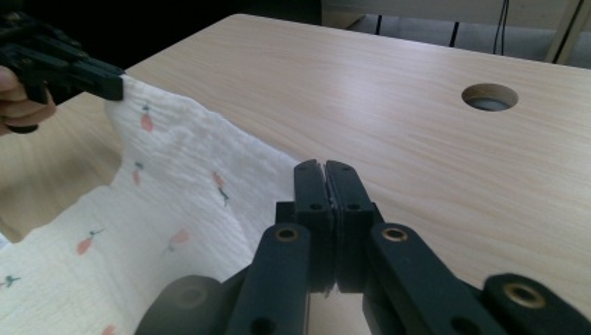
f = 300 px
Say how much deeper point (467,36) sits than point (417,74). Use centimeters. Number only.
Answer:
127.4
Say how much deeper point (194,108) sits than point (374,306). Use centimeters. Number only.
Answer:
16.5
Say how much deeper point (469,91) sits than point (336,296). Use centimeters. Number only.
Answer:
12.5
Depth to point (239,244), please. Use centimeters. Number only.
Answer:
22.8
